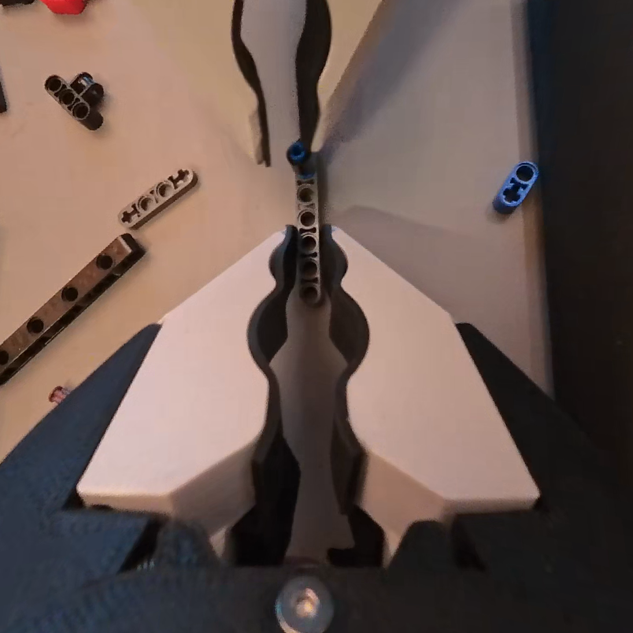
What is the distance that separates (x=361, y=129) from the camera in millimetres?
153

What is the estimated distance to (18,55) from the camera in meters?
0.173

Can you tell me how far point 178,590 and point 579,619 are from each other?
44 mm

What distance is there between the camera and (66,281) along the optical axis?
0.164m

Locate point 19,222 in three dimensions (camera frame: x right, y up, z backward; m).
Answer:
(-0.111, 0.036, -0.168)

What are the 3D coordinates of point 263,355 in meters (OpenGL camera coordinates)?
(-0.011, -0.007, -0.095)

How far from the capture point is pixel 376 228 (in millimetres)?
151

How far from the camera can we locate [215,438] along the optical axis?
0.239ft

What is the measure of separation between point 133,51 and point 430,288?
14.0 centimetres

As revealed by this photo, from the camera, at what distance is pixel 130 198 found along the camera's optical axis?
163mm

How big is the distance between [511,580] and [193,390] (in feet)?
0.174

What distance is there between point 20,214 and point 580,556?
19.1cm

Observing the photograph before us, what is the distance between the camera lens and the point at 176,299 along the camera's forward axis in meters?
0.159

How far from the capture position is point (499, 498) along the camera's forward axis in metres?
0.066

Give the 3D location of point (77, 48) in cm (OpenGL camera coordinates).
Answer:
(-9.2, 10.4, -17.0)

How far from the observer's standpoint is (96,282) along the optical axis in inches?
6.06
